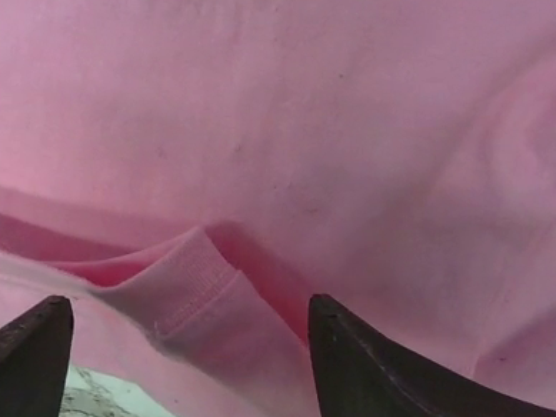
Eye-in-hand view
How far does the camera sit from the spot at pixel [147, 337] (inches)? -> 6.2 inches
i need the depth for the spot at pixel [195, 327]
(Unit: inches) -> 6.1 inches
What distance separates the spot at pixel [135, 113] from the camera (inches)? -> 6.5 inches
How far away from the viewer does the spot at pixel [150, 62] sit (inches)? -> 6.2 inches
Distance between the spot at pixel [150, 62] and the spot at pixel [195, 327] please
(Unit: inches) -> 3.0 inches
